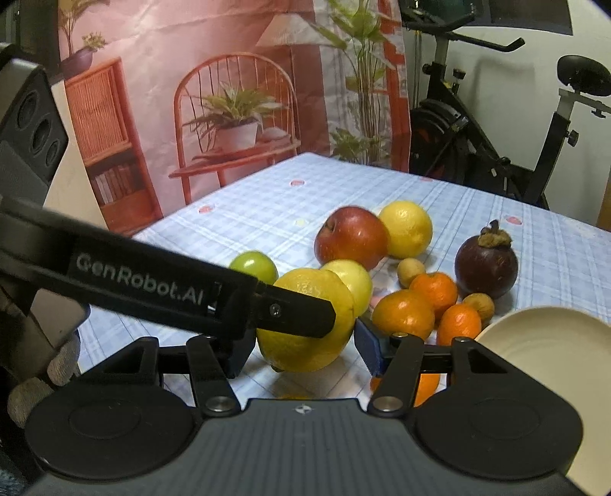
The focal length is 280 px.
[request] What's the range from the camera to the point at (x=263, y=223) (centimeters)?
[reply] 36.3 cm.
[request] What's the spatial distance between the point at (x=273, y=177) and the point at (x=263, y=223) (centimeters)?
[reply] 16.5 cm.
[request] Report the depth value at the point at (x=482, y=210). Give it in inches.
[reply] 13.0 in.
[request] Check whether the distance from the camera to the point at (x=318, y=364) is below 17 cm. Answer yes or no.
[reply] Yes.
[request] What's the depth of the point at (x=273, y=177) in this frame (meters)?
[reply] 0.498 m.
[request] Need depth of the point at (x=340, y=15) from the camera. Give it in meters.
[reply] 0.714 m.
